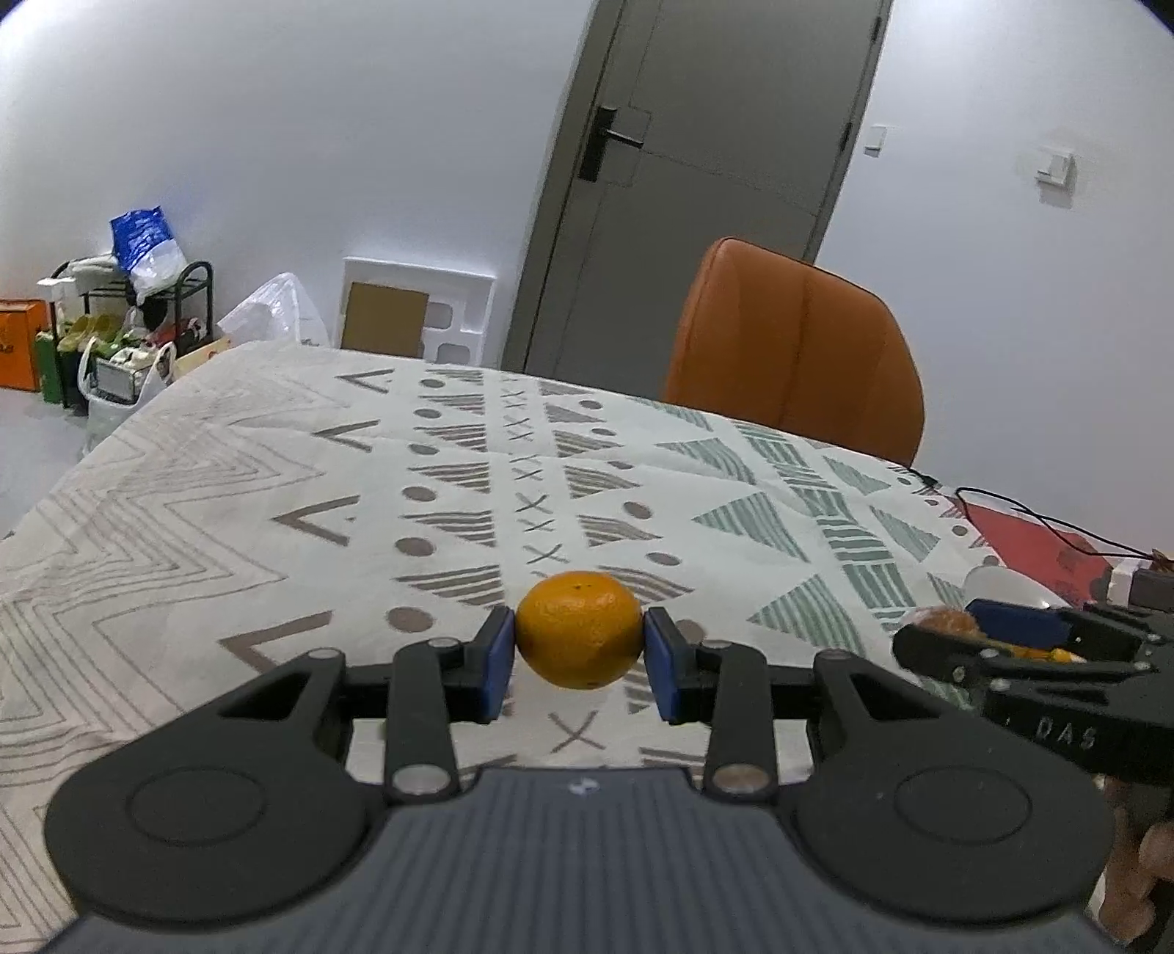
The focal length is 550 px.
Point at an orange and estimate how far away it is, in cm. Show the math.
Position in the image: (577, 627)
Edges: (578, 571), (578, 688)
Size in the image = 688 − 571 = 117 px
Physical size ≈ 3.2 cm
Distance from the camera = focal length × physical size ÷ size in the image = 550 × 3.2 ÷ 117 = 15.0 cm
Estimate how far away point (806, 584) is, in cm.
29.6
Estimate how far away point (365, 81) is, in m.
1.116
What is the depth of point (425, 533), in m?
0.253
